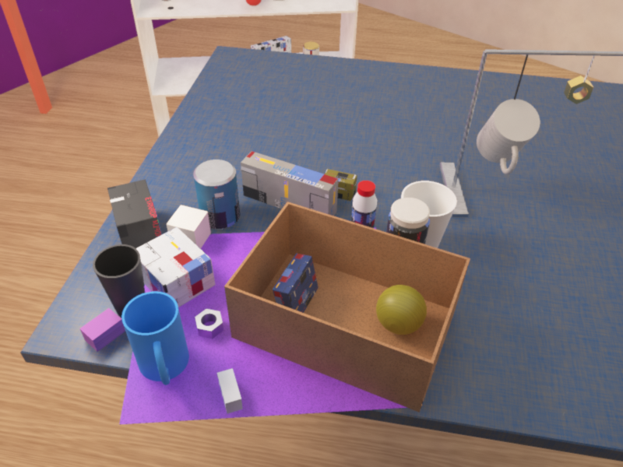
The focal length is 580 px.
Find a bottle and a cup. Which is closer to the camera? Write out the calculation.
Bottle: pixel (364, 205), depth ≈ 99.5 cm
Cup: pixel (119, 265), depth ≈ 89.7 cm
Comparison: 89.7 < 99.5
Answer: cup
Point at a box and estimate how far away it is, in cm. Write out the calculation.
Location: (287, 184)
Edge pixels: (241, 172), (336, 202)
Size in the image = √((336 − 241)² + (202 − 172)²) = 100 px
Physical size ≈ 18.9 cm
Depth = focal length × physical size ÷ size in the image = 580 × 18.9 ÷ 100 = 109.6 cm
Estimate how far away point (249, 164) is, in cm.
106.8
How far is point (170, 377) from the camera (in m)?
0.829
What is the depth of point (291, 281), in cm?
87.0
